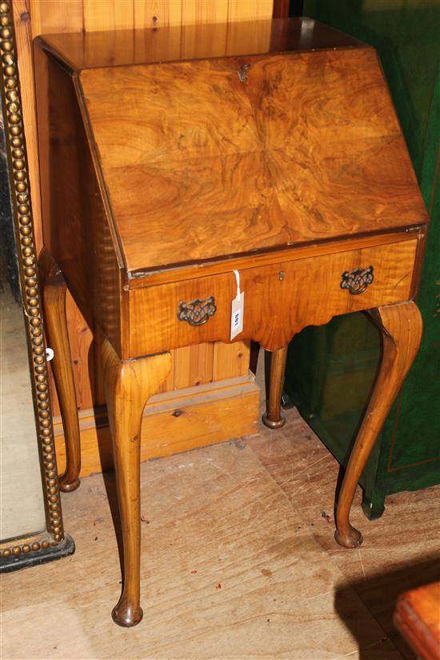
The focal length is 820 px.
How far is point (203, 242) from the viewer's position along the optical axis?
1.59 metres

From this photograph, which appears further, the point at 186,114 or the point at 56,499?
the point at 56,499

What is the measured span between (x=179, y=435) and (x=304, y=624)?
0.72 metres

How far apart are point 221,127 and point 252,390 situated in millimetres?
1085

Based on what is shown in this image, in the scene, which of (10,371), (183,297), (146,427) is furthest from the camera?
(146,427)

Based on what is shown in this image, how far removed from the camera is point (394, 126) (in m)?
1.81

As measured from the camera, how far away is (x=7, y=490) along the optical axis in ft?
6.73

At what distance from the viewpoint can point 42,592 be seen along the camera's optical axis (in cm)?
206

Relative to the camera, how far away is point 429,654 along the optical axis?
0.88m

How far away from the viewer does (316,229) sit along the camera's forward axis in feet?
5.52

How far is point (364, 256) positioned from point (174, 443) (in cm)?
102

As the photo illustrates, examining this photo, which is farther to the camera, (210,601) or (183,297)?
(210,601)

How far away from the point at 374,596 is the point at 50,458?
88 centimetres

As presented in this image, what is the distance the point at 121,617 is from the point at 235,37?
1.39 meters

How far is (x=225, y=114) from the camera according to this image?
5.43ft

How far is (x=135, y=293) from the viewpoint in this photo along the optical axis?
1555 millimetres

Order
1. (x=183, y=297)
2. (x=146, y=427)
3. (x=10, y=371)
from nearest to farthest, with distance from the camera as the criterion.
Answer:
1. (x=183, y=297)
2. (x=10, y=371)
3. (x=146, y=427)

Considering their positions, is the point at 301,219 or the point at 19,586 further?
the point at 19,586

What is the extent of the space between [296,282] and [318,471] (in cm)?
93

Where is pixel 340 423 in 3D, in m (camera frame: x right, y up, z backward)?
(0.36, -0.28, -2.47)

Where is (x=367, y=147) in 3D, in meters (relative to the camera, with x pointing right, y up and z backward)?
(0.32, 0.39, -1.77)

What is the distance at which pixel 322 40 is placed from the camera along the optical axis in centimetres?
188

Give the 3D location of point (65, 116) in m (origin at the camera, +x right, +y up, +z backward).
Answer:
(-0.32, 0.44, -1.68)
